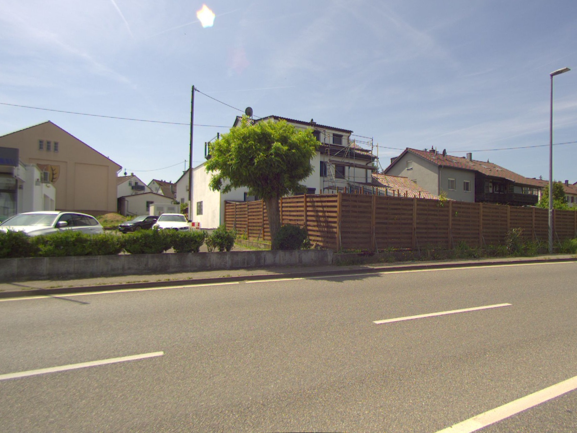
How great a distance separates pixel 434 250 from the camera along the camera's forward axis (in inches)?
498

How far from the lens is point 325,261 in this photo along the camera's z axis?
10.7 metres

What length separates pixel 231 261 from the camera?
983 centimetres

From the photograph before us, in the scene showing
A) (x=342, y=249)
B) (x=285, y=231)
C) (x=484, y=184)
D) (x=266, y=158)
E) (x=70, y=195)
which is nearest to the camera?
(x=266, y=158)

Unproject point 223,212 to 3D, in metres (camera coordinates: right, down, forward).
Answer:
(-3.78, -0.21, 21.02)

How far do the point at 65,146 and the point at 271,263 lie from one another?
157 ft

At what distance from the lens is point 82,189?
48.8 metres

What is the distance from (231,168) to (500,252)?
1124 cm

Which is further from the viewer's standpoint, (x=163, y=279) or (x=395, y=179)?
(x=395, y=179)

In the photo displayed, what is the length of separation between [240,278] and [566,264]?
11.1m

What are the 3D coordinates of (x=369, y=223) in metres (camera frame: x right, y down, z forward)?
(2.71, 0.22, 11.70)

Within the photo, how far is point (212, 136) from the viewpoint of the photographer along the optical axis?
1068cm

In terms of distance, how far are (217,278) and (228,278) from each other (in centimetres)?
27

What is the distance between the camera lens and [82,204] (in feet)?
160

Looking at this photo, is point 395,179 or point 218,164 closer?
point 218,164

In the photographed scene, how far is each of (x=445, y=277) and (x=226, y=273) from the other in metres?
5.40

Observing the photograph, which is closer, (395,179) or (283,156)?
(283,156)

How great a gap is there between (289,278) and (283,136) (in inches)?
158

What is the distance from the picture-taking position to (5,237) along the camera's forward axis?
8104 millimetres

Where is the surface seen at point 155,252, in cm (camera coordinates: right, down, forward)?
(-330, 87, 910)

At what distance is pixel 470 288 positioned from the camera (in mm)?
7352

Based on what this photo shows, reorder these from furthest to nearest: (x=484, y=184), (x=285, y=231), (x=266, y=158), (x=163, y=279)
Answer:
(x=484, y=184), (x=285, y=231), (x=266, y=158), (x=163, y=279)

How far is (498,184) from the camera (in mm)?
45118
